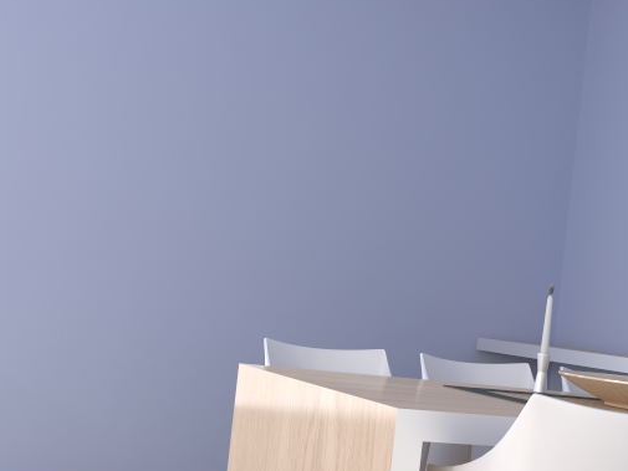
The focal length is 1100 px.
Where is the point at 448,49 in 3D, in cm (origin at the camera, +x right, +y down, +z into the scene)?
(66, -92, 552)

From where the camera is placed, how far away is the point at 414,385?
10.3 ft

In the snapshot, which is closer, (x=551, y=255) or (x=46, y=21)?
(x=46, y=21)

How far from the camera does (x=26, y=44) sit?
470 centimetres

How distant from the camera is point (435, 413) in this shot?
2379mm

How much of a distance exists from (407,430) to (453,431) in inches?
4.4

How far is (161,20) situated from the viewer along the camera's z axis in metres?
4.94

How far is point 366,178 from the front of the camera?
5335mm

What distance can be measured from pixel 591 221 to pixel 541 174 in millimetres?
351

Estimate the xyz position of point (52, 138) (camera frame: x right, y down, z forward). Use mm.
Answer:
(-1128, -419, 4737)

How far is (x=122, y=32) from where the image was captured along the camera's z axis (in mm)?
4868

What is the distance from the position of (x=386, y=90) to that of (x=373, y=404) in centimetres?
314

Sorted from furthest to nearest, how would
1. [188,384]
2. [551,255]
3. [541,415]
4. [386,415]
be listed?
[551,255] > [188,384] > [386,415] > [541,415]

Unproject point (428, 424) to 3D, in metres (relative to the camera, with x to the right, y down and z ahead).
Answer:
(0.25, 0.41, 2.37)

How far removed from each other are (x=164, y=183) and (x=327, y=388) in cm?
244

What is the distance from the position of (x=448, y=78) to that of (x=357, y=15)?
57 centimetres

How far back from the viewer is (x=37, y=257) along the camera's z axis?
4703 mm

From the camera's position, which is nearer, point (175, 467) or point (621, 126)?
point (175, 467)

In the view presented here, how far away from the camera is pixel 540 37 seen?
5.74 meters

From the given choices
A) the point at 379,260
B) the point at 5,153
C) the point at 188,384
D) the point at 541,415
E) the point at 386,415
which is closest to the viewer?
the point at 541,415

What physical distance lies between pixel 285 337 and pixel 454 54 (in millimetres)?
1644

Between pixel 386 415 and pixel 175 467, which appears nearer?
pixel 386 415

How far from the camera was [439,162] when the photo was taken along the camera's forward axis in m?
5.50
